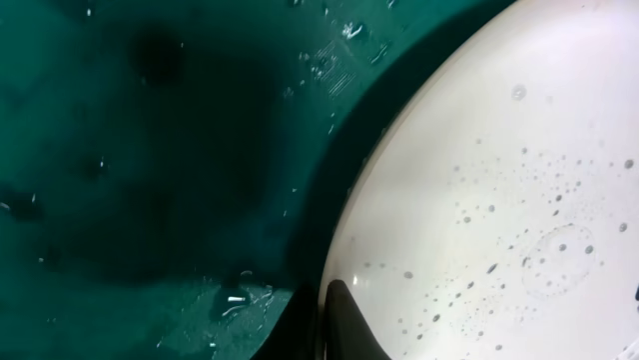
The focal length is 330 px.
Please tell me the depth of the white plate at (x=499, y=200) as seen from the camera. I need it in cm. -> 10.1 cm
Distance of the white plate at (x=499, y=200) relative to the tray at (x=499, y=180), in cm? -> 0.7 cm
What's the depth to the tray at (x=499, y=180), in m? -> 0.099 m
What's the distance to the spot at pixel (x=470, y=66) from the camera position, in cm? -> 8.7 cm
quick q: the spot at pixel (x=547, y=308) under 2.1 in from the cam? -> No
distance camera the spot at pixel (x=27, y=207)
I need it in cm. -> 7.8 cm
